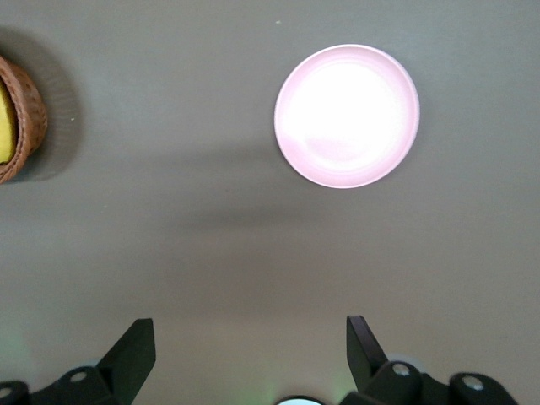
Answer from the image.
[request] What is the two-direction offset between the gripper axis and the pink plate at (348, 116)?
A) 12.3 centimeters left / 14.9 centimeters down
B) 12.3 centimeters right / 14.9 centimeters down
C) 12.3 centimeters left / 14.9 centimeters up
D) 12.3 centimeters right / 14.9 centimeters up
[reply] D
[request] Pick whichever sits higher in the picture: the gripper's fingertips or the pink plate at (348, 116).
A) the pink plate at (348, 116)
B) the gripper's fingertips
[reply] A
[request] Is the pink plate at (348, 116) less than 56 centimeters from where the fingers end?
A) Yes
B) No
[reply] A
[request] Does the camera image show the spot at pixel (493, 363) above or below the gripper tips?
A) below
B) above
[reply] A
